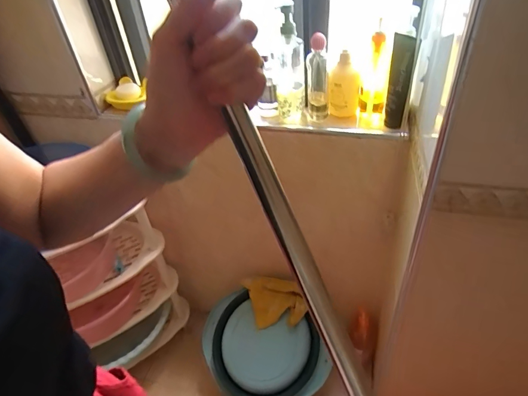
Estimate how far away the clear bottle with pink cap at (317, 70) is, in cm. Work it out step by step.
Opposite edges: (315, 32), (318, 121)
Real size ≈ 21.4 cm
Apparent size = sqrt((318 - 315)^2 + (121 - 32)^2) = 89 px
Focal length ≈ 340 px
Depth = focal length * real size / apparent size = 340 * 21.4 / 89 = 81.8 cm
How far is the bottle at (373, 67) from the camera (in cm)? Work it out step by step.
Opposite edges: (382, 18), (360, 126)
Real size ≈ 26.2 cm
Apparent size = sqrt((382 - 360)^2 + (126 - 18)^2) = 110 px
Depth = focal length * real size / apparent size = 340 * 26.2 / 110 = 81.0 cm
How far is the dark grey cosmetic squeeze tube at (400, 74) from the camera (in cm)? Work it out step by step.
Opposite edges: (406, 34), (393, 129)
Real size ≈ 21.5 cm
Apparent size = sqrt((406 - 393)^2 + (129 - 34)^2) = 96 px
Depth = focal length * real size / apparent size = 340 * 21.5 / 96 = 76.1 cm
